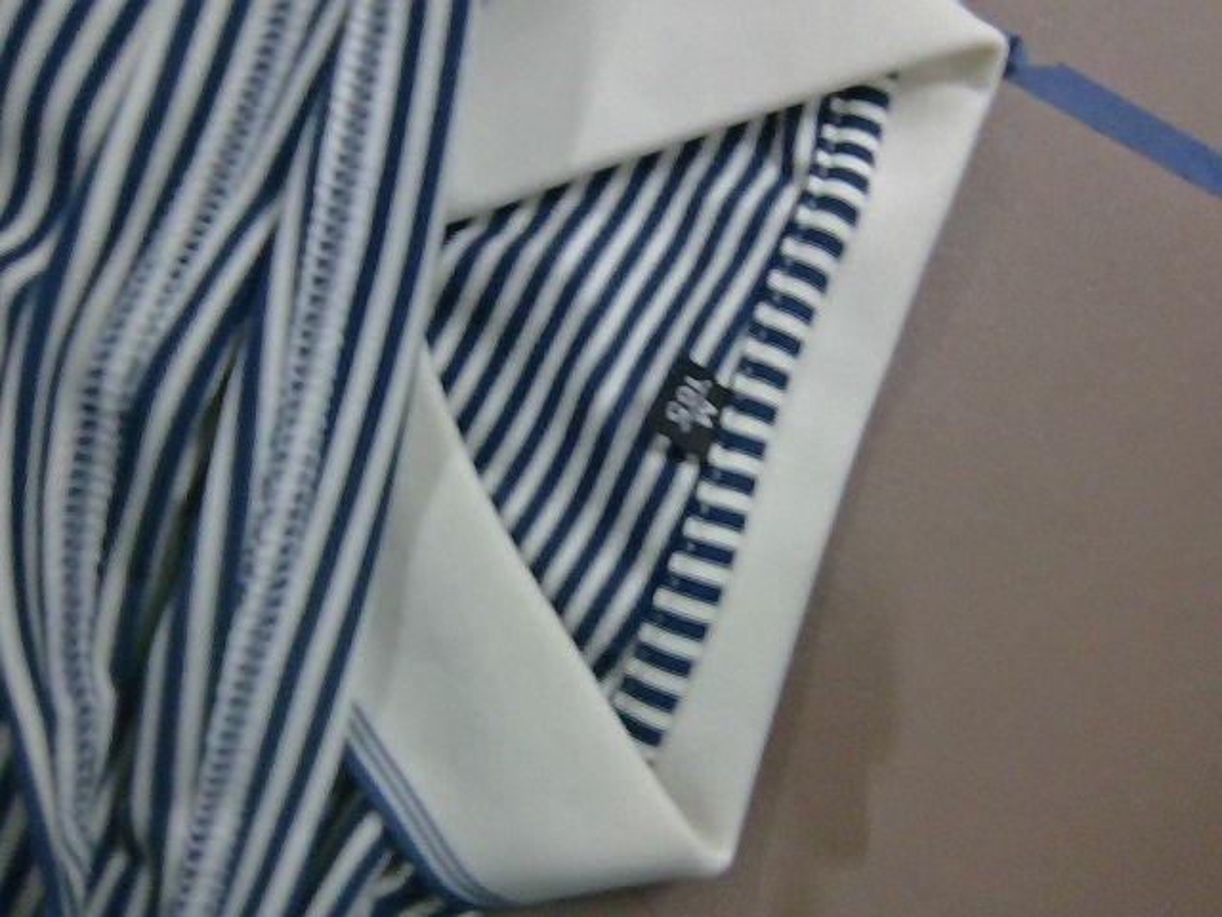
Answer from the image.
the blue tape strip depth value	18.8 centimetres
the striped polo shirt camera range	14.5 centimetres
